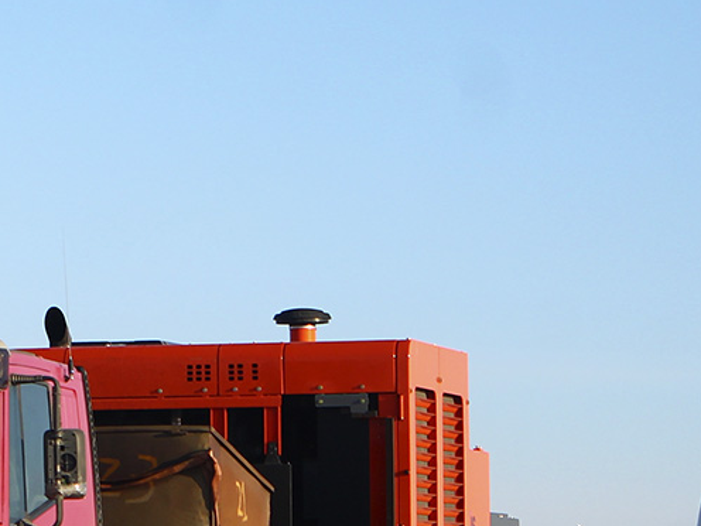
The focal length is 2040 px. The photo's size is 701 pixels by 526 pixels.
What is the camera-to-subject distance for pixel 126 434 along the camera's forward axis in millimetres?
12806

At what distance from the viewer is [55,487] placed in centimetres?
1066

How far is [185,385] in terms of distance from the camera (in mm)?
15167

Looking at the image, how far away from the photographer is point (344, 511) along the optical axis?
601 inches

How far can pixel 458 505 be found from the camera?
16.4 m

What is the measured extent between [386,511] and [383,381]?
3.19ft

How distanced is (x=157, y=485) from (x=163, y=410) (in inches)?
100

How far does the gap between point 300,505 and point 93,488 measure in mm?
3721

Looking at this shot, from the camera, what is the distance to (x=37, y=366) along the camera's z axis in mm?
11022

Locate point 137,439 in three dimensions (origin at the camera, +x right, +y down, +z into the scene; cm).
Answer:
(-134, 111, 1277)

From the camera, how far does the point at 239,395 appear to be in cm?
1515

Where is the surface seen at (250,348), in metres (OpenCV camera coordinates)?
(-0.74, 0.64, 15.25)

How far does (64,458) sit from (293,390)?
4.61 meters

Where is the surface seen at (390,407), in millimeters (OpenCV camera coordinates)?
(298, 1075, 15162)

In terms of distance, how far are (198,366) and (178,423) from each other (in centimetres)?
69

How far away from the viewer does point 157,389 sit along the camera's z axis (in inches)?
596

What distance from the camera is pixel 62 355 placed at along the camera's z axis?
40.6ft
